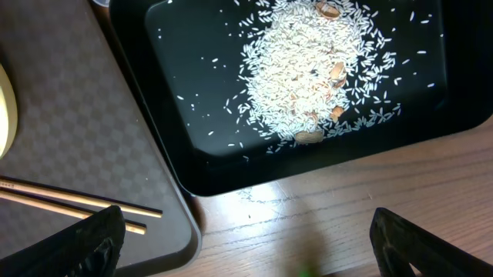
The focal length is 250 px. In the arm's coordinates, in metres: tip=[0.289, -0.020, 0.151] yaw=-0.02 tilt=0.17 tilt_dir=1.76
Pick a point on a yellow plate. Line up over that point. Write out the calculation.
Yellow plate: at (11, 118)
Going straight down, the gripper lands at: (250, 129)
Gap right in the picture ≈ -0.246 m
Gap up in the picture ≈ 0.009 m
Picture right, in the arm's axes = (cos(yaw), sin(yaw)) = (cos(-0.02), sin(-0.02)) = (1.000, -0.020)
Picture up, in the arm's axes = (-sin(yaw), cos(yaw)) = (0.020, 1.000)
Move = gap right × picture right + gap up × picture up = -0.246 × (1.000, -0.020) + 0.009 × (0.020, 1.000) = (-0.246, 0.014) m
New position = tip + move = (0.289, -0.020) + (-0.246, 0.014) = (0.043, -0.006) m
Length of the move = √((-0.246)² + 0.014²) = 0.246 m
Already lined up (within 0.02 m)? 0.246 ≥ 0.02, so no
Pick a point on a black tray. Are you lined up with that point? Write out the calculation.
Black tray: at (445, 108)
Going straight down, the gripper lands at: (250, 129)
Gap right in the picture ≈ 0.186 m
Gap up in the picture ≈ 0.025 m
Picture right, in the arm's axes = (cos(yaw), sin(yaw)) = (cos(-0.02), sin(-0.02)) = (1.000, -0.020)
Picture up, in the arm's axes = (-sin(yaw), cos(yaw)) = (0.020, 1.000)
Move = gap right × picture right + gap up × picture up = 0.186 × (1.000, -0.020) + 0.025 × (0.020, 1.000) = (0.186, 0.021) m
New position = tip + move = (0.289, -0.020) + (0.186, 0.021) = (0.475, 0.001) m
Length of the move = √(0.186² + 0.021²) = 0.187 m
Lined up (within 0.02 m)? 0.187 ≥ 0.02, so no
